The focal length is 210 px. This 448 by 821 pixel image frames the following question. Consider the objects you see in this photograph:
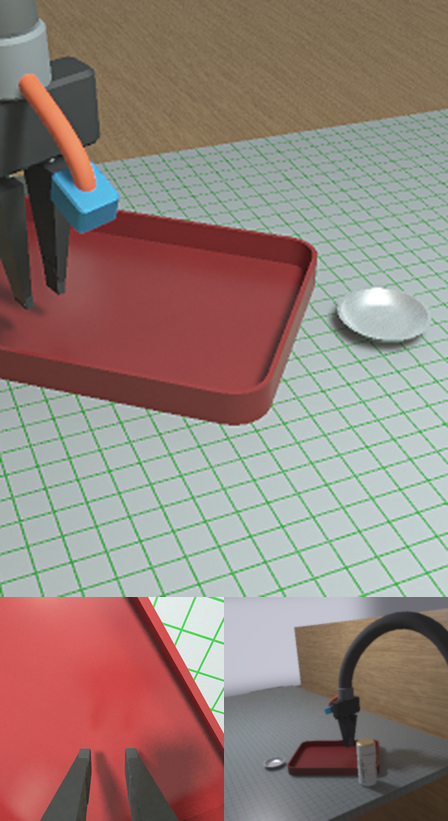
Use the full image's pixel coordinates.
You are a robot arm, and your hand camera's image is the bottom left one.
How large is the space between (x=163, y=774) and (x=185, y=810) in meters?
0.044

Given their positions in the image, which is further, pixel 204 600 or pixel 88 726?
pixel 88 726

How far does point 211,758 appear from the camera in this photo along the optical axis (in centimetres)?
16.6

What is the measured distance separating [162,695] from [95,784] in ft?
0.310

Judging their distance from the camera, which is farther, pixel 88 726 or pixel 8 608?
pixel 88 726

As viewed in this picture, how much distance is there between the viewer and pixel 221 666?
142 mm

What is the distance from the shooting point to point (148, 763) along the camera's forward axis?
0.169 metres

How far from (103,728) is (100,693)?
0.091 ft

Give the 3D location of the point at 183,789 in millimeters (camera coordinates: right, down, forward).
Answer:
(59, 67, 178)

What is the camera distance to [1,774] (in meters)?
0.179

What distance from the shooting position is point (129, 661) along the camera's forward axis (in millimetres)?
140

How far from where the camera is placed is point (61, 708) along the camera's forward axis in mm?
154

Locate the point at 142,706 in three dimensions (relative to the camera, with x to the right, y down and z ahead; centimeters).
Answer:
(2.2, -0.2, 15.1)

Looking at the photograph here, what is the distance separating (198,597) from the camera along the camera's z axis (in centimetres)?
12.7

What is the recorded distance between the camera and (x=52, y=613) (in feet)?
0.425

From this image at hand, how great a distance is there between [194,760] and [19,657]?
15.0cm
